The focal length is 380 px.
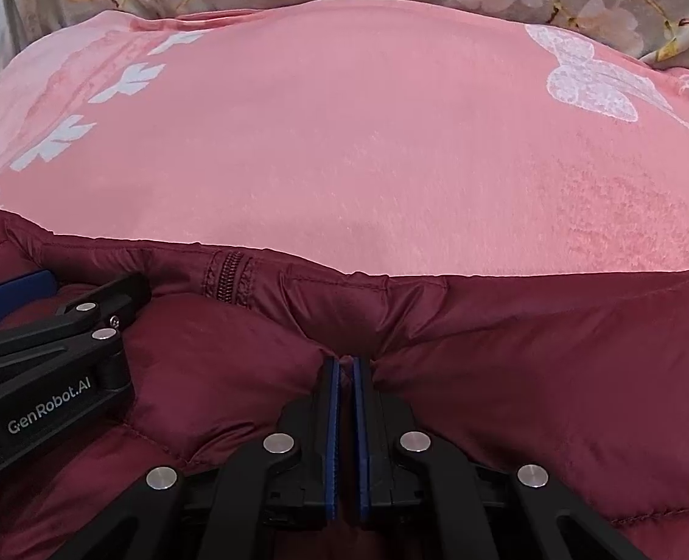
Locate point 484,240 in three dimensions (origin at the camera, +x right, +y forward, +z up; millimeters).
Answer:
(70, 179, 20)

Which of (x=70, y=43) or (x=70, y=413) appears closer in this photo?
(x=70, y=413)

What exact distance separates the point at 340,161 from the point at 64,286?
0.179 m

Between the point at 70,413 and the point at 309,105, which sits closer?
the point at 70,413

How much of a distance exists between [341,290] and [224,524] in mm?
85

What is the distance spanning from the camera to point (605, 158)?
0.741 feet

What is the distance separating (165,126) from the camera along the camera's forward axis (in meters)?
0.298

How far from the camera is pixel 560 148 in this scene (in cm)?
23.3

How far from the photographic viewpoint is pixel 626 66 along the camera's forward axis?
0.376 metres

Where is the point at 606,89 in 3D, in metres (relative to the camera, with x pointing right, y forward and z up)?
(0.299, 0.313, 0.218)

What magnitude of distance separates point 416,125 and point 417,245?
123mm

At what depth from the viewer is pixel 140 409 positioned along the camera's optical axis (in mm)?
102

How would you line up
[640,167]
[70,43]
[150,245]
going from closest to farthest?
[150,245] → [640,167] → [70,43]

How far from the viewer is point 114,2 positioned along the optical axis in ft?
1.566

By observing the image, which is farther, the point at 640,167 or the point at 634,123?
the point at 634,123

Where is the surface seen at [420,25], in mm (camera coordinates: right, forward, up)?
(96, 391, 320)

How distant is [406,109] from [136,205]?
21.2 centimetres

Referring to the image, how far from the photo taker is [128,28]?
49.6cm

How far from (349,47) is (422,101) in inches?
5.72

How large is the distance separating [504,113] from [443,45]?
155mm

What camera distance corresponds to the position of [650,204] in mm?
191

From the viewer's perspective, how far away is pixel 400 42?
14.16 inches

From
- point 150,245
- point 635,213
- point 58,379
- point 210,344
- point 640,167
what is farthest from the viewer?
point 640,167
